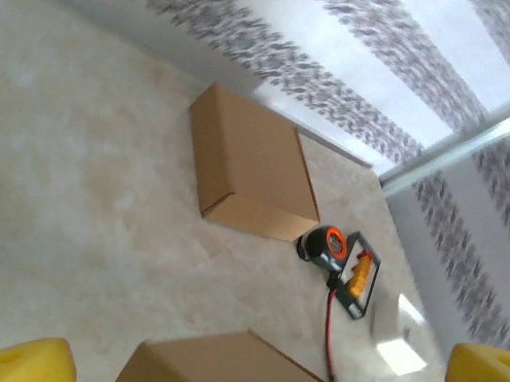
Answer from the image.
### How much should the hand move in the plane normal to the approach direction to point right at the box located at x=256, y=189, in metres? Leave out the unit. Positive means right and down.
-0.004, 0.098

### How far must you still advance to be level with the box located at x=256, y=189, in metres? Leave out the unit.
0.339

